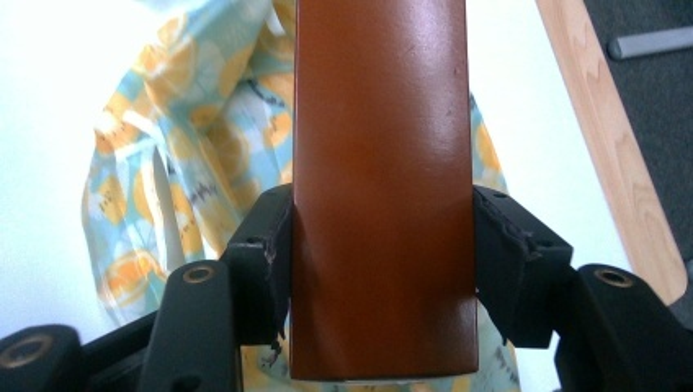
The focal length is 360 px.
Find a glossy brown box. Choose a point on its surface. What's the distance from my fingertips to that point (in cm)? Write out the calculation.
Where the fingertips would meet: at (373, 216), depth ≈ 11.2 cm
Glossy brown box: at (383, 301), depth ≈ 8.7 cm
Ahead = object depth - fingertip depth = 8.7 - 11.2 = -2.5 cm
Right of the fingertips ≈ 0.0 cm
Down from the fingertips ≈ 1.9 cm
Straight-line distance = √(ahead² + right² + down²) = √((-2.5)² + 0.0² + 1.9²) = 3.1 cm
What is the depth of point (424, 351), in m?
0.086
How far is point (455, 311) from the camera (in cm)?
8.8
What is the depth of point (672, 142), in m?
1.143
